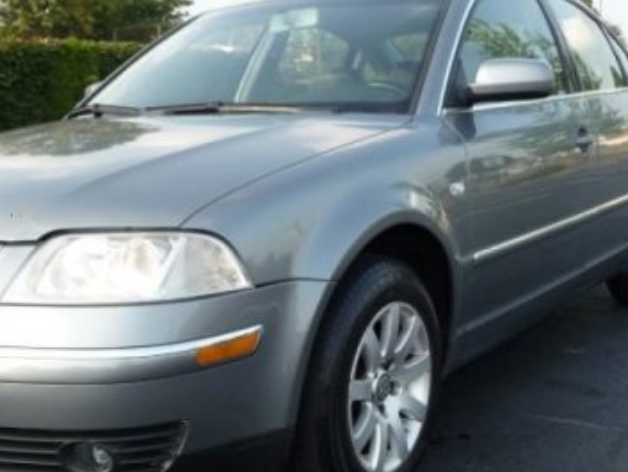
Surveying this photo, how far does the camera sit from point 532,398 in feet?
12.4

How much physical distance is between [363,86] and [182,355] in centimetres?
149

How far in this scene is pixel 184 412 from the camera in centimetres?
214

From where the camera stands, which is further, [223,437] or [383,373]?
[383,373]

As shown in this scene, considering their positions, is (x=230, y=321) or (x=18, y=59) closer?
(x=230, y=321)

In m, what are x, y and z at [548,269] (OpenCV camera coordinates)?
(0.92, 0.14, 3.78)

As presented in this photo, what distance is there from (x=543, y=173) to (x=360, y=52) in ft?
2.75

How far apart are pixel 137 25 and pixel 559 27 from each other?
115 feet

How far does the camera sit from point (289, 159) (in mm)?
2574

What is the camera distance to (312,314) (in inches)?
92.9

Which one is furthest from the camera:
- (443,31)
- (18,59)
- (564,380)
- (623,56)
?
(18,59)

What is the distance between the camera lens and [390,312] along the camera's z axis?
2733 mm

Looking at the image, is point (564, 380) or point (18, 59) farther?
point (18, 59)

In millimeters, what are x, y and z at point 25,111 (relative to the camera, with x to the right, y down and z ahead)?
(-4519, -1961, 14443)

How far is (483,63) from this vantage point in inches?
129

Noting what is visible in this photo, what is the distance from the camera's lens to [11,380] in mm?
2055

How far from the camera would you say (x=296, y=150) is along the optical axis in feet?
8.71

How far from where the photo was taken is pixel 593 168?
4097mm

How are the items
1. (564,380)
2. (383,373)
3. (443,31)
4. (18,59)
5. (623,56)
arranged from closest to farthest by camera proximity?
(383,373)
(443,31)
(564,380)
(623,56)
(18,59)

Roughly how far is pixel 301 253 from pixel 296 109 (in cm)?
101

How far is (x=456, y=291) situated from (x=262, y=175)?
92cm

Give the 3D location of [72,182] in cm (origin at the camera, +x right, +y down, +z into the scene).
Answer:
(-63, -14, 240)

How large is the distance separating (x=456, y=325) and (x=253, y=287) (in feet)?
3.61
